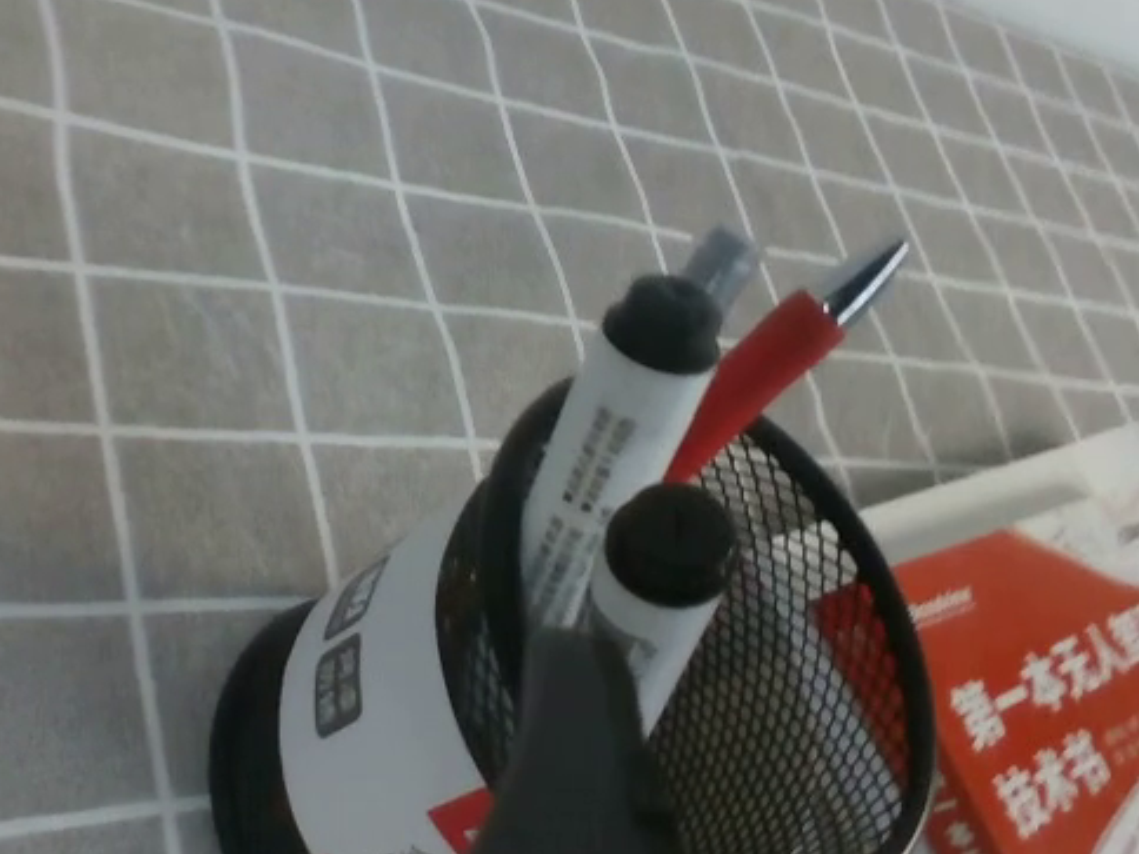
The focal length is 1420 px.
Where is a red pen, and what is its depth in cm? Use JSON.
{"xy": [758, 372], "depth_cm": 23.4}
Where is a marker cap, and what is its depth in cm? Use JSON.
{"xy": [669, 539], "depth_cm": 16.1}
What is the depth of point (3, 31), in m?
0.334
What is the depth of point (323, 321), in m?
0.346
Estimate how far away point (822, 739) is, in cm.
23.9
